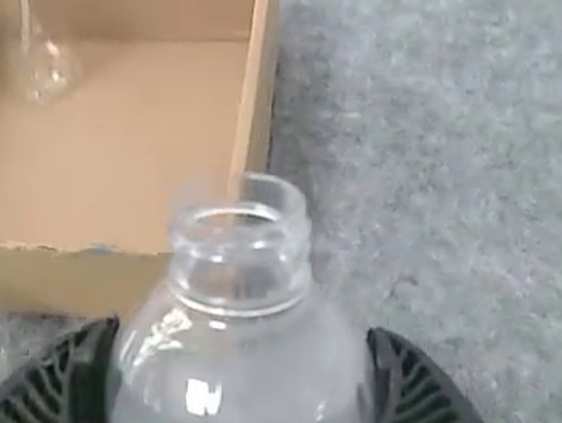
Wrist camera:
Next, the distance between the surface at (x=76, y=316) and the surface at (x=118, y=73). 14.4 centimeters
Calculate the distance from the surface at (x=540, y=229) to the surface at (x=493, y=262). 2.4 centimeters
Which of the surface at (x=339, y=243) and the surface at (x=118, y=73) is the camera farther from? the surface at (x=118, y=73)
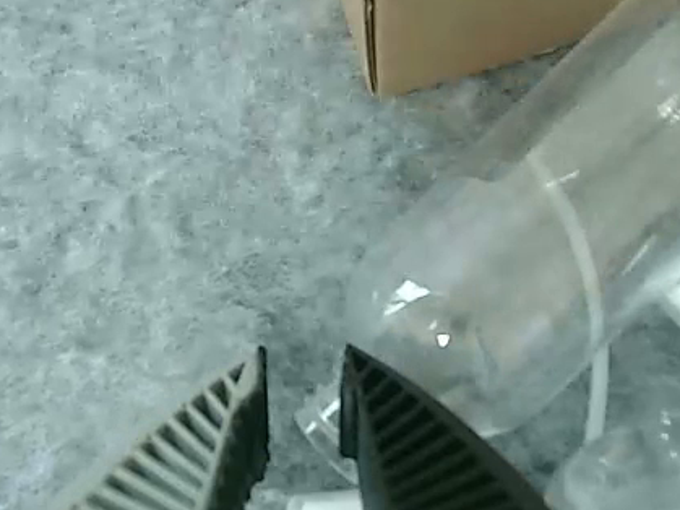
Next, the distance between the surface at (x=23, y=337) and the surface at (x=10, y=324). 0.4 centimeters
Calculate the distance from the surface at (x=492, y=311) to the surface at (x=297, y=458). 5.1 centimeters
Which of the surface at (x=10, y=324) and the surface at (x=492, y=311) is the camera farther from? the surface at (x=10, y=324)
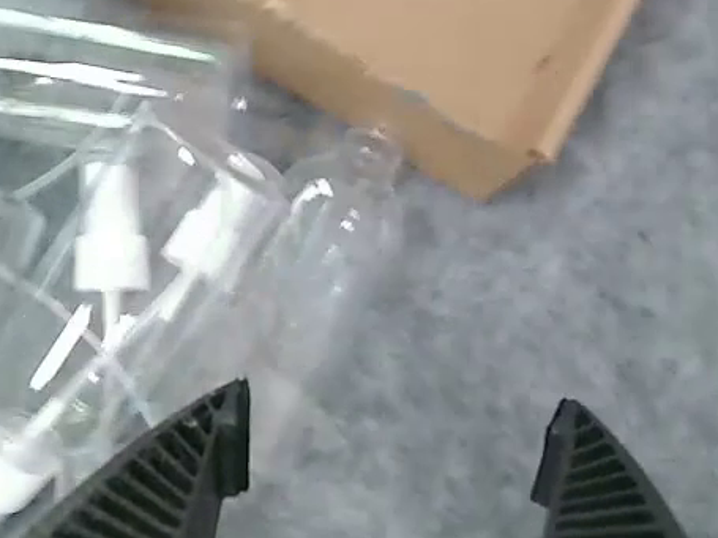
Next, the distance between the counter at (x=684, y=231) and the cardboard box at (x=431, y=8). 12.1 centimeters
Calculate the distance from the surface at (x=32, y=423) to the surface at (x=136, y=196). 7.7 centimeters
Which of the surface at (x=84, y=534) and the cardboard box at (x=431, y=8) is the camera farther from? the cardboard box at (x=431, y=8)
